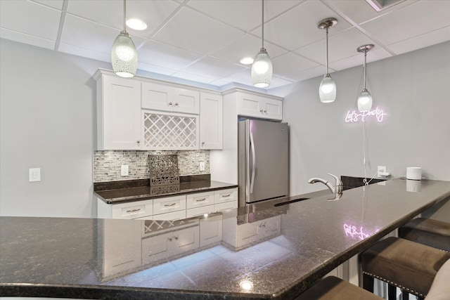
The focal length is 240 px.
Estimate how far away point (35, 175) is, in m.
2.336
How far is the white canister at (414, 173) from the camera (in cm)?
238.9
